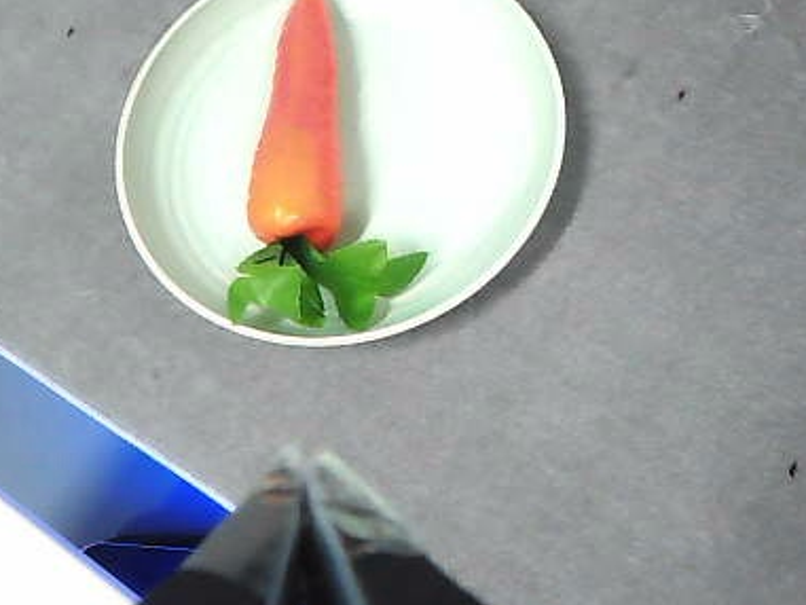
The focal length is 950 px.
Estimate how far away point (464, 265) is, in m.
0.395
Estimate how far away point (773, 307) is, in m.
0.376
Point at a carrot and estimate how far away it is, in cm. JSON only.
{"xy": [297, 168], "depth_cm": 39.3}
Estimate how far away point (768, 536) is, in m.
0.349
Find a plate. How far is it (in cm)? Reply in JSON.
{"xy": [451, 87], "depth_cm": 43.3}
